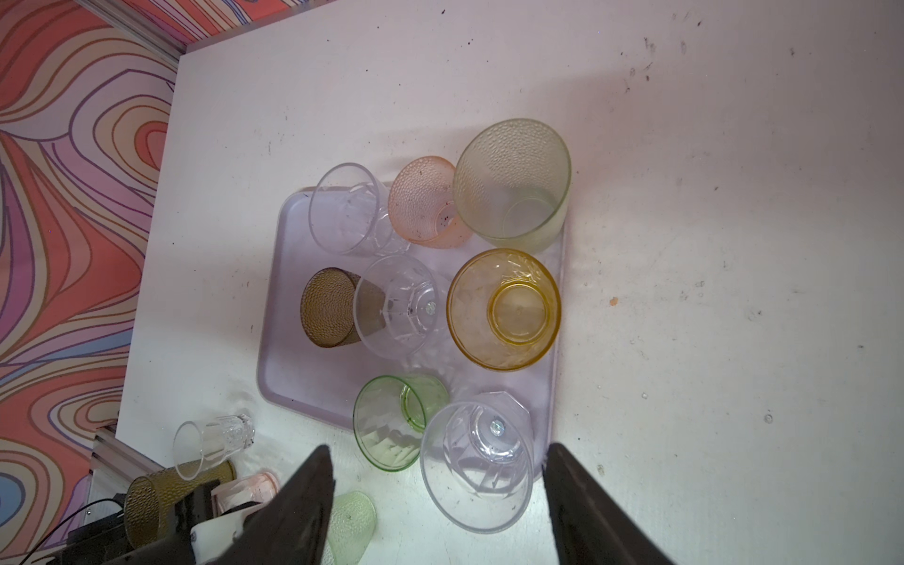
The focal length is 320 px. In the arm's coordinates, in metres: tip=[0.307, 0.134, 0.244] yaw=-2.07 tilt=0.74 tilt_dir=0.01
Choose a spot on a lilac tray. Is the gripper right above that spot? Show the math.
Lilac tray: at (312, 379)
Going straight down, the gripper lands at: (528, 375)
Error right in the picture ≈ -0.268 m
Error up in the picture ≈ -0.015 m
Picture right, in the arm's axes = (cos(yaw), sin(yaw)) = (cos(-2.07), sin(-2.07)) = (-0.479, -0.878)
Picture up, in the arm's axes = (-sin(yaw), cos(yaw)) = (0.878, -0.479)
Move = error right × picture right + error up × picture up = -0.268 × (-0.479, -0.878) + (-0.015) × (0.878, -0.479) = (0.115, 0.242) m
New position = tip + move = (0.307, 0.134) + (0.115, 0.242) = (0.422, 0.376) m
Length of the move = √(0.115² + 0.242²) = 0.268 m
Lined up (within 0.02 m)? 0.268 ≥ 0.02, so no
